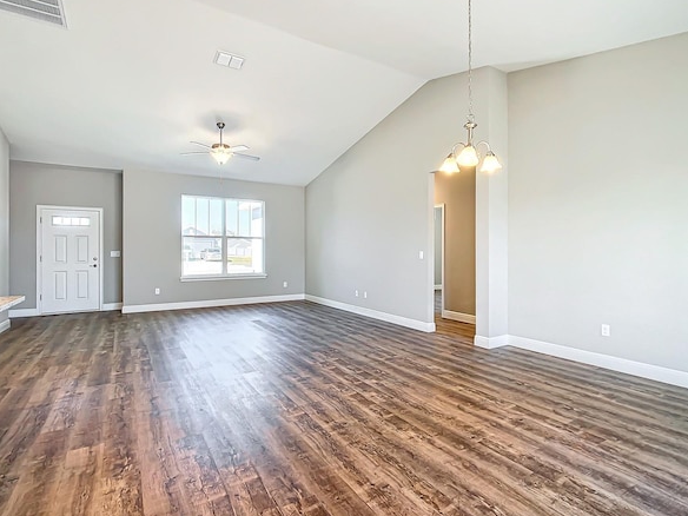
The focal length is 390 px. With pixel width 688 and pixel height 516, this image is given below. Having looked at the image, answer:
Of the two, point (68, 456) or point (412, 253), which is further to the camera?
point (412, 253)

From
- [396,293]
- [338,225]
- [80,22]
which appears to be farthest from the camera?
[338,225]

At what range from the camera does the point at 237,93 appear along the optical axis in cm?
538

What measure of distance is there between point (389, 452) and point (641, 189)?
3.56 metres

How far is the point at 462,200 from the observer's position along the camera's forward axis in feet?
22.4

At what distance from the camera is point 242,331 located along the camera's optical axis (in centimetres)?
597

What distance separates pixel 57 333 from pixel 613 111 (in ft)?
25.7

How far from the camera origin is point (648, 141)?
3701mm

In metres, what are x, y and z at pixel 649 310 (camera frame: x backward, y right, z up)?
(-3.74, 3.04, -0.52)

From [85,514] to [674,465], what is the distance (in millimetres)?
3242

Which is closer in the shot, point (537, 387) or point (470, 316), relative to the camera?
point (537, 387)

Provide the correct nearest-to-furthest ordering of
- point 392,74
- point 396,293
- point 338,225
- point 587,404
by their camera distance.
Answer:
point 587,404
point 392,74
point 396,293
point 338,225

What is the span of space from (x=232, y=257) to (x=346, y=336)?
424 cm

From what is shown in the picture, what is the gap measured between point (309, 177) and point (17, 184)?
5.43 meters

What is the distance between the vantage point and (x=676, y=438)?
2.58m

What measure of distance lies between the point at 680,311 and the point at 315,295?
667 cm

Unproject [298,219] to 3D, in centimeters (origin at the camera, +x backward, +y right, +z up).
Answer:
(-944, -110, 94)

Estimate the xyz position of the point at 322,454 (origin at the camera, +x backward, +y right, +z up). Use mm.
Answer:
(-2469, -135, -1234)

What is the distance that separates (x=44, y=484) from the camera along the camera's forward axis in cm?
220

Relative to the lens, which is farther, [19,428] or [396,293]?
[396,293]

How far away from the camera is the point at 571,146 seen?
4320 mm

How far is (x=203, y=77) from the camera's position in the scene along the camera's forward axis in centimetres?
495

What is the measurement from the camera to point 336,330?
5994 millimetres
